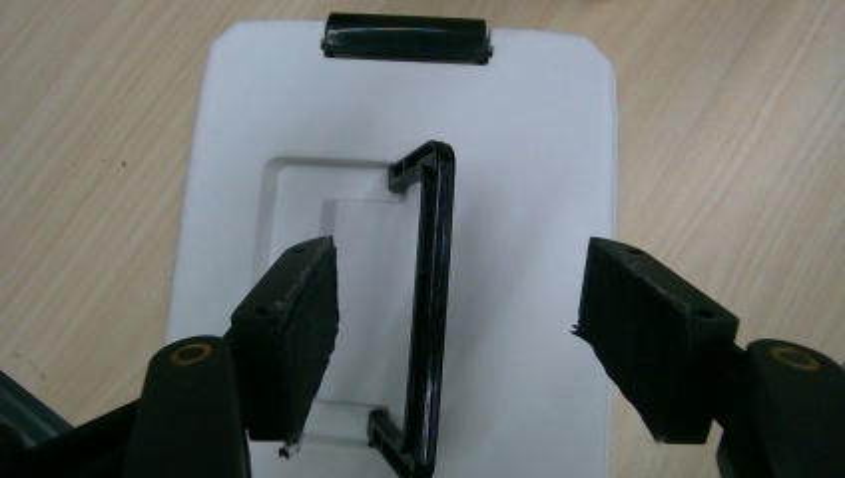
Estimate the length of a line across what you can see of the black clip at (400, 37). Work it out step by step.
True size ≈ 6.8 cm
Opposite edges: (324, 34), (489, 42)
Apparent size = √((489 - 324)² + (42 - 34)²) = 165 px
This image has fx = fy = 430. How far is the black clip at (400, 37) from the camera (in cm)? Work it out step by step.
Depth = focal length · true size / apparent size = 430 · 6.8 / 165 = 17.7 cm
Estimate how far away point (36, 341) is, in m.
0.200
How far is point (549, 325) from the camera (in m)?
0.167
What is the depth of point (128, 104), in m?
0.211
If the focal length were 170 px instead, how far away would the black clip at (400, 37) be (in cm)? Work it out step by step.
Depth = focal length · true size / apparent size = 170 · 6.8 / 165 = 7.0 cm
